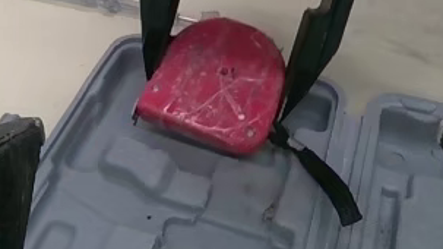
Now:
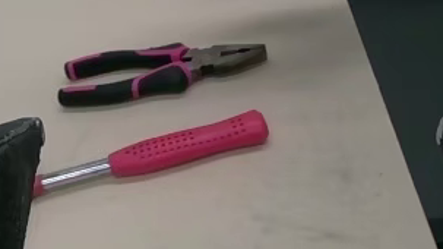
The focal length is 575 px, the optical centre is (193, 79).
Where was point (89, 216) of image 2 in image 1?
out of view
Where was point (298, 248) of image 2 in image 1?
[382, 53]
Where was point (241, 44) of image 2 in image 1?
out of view
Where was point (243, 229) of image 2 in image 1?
hidden
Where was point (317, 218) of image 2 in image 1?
[408, 39]
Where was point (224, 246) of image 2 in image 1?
hidden
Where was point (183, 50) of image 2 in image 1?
out of view
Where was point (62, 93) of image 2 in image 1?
out of view
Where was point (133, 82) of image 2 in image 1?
out of view
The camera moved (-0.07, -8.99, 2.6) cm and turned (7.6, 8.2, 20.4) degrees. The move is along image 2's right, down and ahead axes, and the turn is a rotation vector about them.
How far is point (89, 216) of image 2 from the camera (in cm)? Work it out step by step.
Same point in image 1: out of view, so can't triangulate
Estimated depth ≈ 34.7 cm
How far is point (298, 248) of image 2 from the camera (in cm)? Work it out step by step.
Same point in image 1: (382, 53)
Lens distortion: small
With the camera's turn undone = (382, 53) rotated by (-7.6, -8.2, -20.4) degrees = (289, 80)
Disparity in y = 80 - 248 = -168 px
Pixels from centre = 80 - 79 = 1 px
Depth = (focal length * move down - pixels from centre * move ahead) / disparity = (575 * (-8.99) - 1 * 2.6) / (-168) = (-5169.25 - 2.6) / (-168) = -5171.85 / (-168) = 30.8 cm
